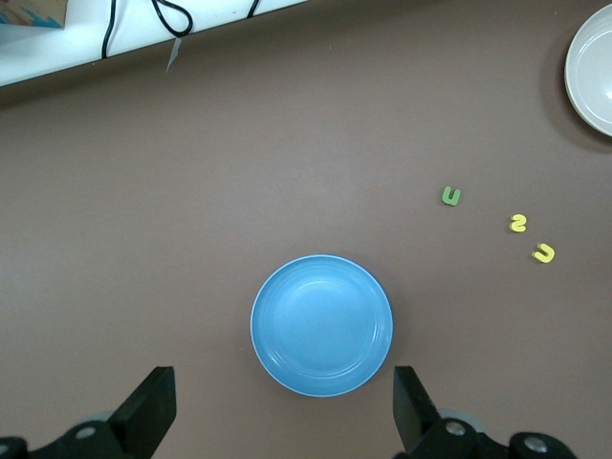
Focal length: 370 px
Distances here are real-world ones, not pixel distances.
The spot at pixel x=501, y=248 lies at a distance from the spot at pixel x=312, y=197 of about 28.2 cm.
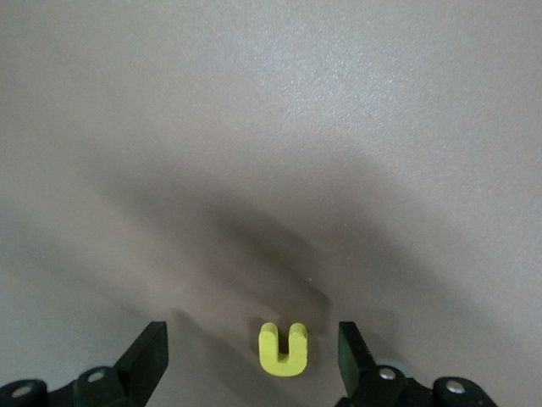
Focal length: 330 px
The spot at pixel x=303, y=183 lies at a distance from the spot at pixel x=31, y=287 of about 15.7 cm.
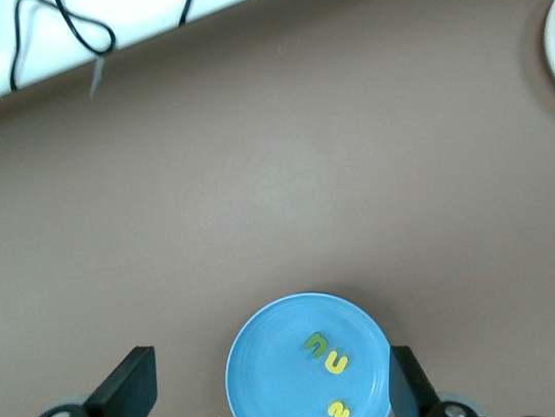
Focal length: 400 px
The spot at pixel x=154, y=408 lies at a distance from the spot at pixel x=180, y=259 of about 18.3 cm.
